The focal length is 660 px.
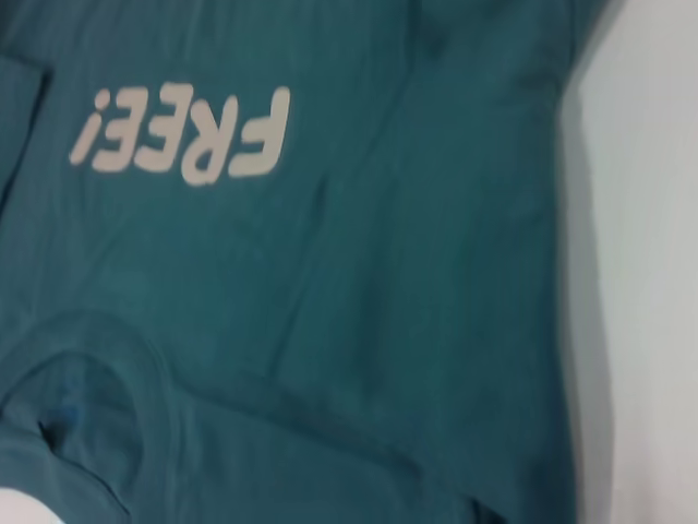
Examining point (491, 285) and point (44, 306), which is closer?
point (491, 285)

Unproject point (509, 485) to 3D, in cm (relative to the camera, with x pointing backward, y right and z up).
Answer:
(-22.5, 5.2, -7.4)

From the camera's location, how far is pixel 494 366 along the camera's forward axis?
23.9cm

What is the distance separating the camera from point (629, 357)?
220 mm

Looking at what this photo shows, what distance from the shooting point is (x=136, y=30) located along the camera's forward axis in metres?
0.436

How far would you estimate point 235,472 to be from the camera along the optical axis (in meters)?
0.288

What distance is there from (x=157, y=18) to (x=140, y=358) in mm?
224

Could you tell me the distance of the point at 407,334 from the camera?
0.860 feet

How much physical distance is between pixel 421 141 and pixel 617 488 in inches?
6.11

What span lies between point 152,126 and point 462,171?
21.4 centimetres

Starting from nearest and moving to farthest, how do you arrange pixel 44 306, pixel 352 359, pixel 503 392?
pixel 503 392, pixel 352 359, pixel 44 306

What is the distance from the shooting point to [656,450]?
8.22 inches

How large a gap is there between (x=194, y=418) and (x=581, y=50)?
23.1cm

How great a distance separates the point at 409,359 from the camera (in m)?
0.258

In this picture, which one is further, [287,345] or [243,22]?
[243,22]

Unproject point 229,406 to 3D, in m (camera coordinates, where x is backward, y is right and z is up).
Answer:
(-0.301, -0.057, -0.064)

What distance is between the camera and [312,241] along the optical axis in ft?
0.996

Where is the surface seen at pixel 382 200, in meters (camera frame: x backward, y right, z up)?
(-0.289, 0.012, 0.029)

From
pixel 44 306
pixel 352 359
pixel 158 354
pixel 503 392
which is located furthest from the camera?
pixel 44 306

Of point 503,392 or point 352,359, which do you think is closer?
point 503,392

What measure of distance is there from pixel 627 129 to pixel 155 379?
242 millimetres

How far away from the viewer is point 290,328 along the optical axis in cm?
29.6

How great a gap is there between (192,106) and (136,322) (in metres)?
0.127
